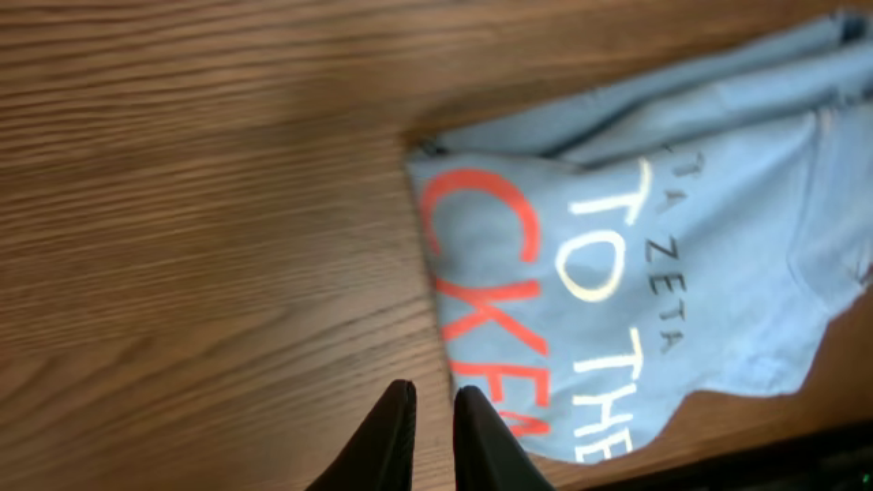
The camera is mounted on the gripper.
distance from fingertips to the blue cloth located at (x=647, y=212)? Use inches. A rough figure will do. Just the number. 5
